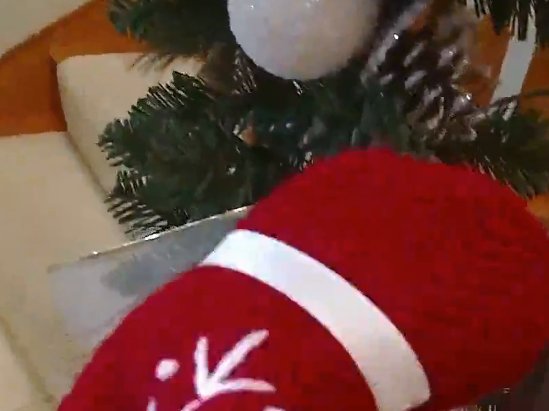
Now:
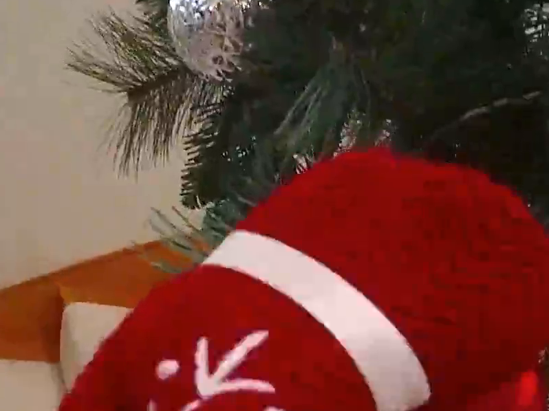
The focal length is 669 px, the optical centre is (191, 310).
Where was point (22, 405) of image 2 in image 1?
[40, 174]
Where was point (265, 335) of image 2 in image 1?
moved
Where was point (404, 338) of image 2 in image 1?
moved
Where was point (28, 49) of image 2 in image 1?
out of view
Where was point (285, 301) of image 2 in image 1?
moved
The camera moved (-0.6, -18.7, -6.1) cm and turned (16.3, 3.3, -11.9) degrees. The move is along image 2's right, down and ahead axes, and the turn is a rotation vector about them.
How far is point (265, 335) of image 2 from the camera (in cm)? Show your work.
Same point in image 1: it moved, so can't triangulate
Estimated depth ≈ 10.0 cm
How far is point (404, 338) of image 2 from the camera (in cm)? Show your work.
Same point in image 1: it moved, so can't triangulate
Estimated depth ≈ 10.3 cm
